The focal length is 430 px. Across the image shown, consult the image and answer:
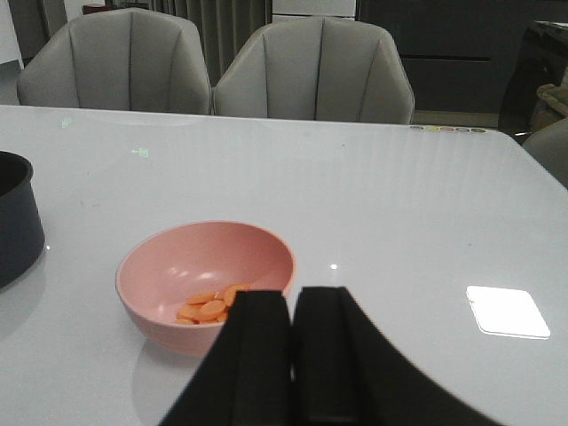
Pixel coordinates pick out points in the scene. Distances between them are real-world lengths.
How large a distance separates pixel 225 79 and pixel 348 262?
2.321ft

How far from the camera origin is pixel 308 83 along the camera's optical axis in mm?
1065

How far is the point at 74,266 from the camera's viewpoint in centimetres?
41.9

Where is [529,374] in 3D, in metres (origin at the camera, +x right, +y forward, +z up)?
(0.173, 0.314, -0.122)

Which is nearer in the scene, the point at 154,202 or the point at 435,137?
the point at 154,202

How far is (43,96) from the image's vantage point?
1039mm

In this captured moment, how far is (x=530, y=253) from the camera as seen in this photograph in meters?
0.448

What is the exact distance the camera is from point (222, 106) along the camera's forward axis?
100.6 centimetres

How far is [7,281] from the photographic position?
1.279 ft

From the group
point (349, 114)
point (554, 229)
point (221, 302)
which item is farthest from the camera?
point (349, 114)

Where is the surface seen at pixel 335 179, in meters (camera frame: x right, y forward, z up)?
(0.067, 0.600, 0.034)

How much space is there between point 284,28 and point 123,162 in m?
0.593

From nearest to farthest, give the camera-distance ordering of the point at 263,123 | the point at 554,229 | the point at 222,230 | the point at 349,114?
the point at 222,230 → the point at 554,229 → the point at 263,123 → the point at 349,114

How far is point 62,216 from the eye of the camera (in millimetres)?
506

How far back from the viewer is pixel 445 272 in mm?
417

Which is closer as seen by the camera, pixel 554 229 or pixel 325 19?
pixel 554 229

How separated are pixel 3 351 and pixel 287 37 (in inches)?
35.67

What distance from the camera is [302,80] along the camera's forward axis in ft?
3.482

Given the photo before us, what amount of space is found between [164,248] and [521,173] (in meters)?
0.513

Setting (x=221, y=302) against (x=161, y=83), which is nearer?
(x=221, y=302)

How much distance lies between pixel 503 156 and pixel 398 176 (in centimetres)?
19.5

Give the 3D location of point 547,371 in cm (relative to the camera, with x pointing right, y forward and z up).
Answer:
(18.7, 31.6, -12.1)

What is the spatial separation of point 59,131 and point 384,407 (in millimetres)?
828
